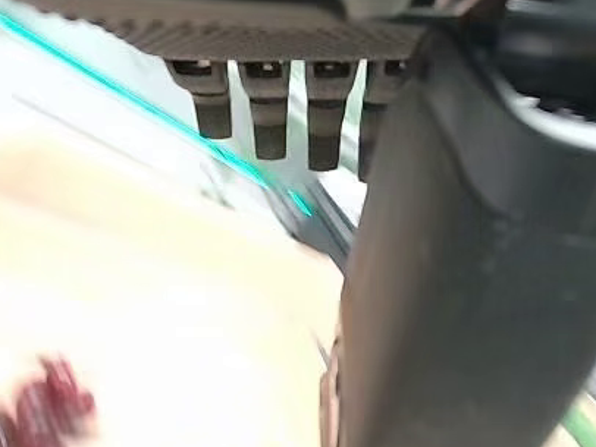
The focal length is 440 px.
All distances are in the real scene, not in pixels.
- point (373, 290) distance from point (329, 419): 4 centimeters
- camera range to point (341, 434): 10 centimeters
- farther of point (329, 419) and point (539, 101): Point (329, 419)
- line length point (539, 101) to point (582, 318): 3 centimeters
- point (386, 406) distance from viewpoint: 8 centimeters
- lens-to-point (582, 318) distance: 6 centimeters
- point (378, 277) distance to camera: 8 centimeters
